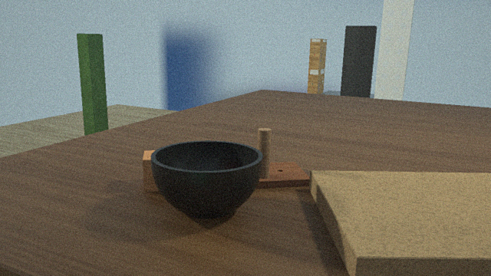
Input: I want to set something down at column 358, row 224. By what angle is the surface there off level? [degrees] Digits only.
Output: 0
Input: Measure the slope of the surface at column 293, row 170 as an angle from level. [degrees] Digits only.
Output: 0
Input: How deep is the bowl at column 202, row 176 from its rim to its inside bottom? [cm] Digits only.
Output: 5.1
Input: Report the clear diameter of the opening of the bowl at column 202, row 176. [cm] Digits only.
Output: 9.6
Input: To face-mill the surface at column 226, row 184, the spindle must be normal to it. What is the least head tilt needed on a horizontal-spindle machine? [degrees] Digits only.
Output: 5
